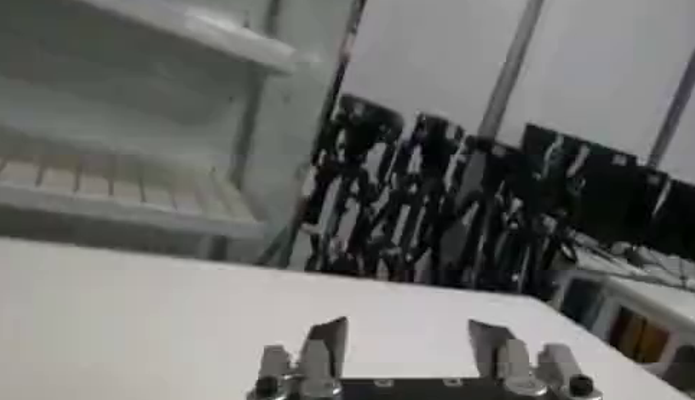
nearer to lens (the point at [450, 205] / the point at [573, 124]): the point at [450, 205]
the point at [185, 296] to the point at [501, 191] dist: 1.23 m
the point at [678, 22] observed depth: 2.32 m
